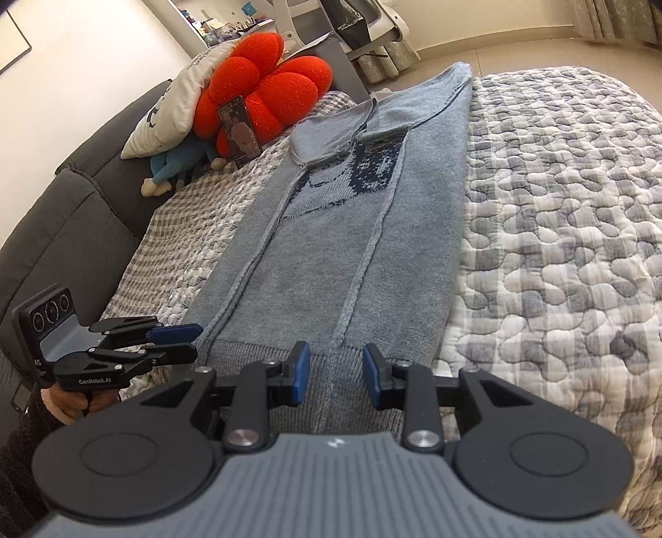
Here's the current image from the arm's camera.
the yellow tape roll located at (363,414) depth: Can't see any yellow tape roll.
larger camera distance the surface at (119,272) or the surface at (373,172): The surface at (119,272).
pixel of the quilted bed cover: (558,232)
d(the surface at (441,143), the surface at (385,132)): 88 mm.
